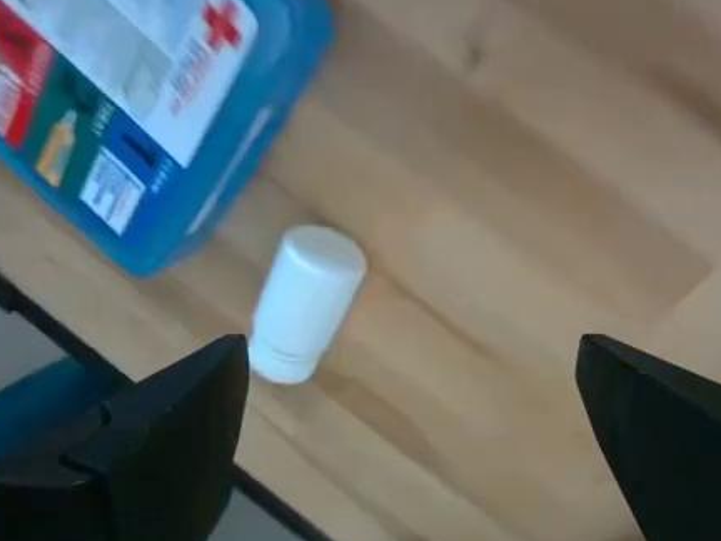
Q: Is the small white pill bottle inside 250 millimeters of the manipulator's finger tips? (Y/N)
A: Y.
